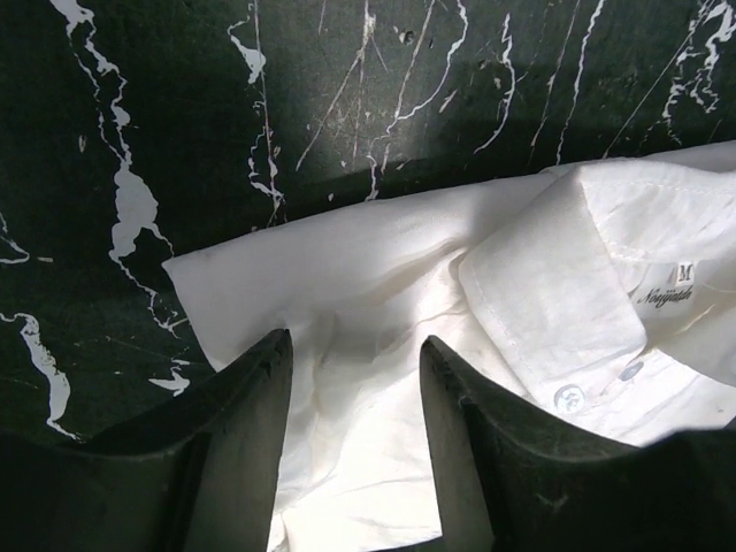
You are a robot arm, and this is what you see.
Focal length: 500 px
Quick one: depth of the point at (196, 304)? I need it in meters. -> 0.150 m
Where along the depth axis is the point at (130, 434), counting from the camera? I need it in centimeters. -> 7.2 cm
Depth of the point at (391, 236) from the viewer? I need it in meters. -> 0.152 m
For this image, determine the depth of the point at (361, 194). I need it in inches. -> 6.2 in
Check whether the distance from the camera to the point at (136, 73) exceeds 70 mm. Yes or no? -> yes
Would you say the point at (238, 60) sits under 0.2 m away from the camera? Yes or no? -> yes
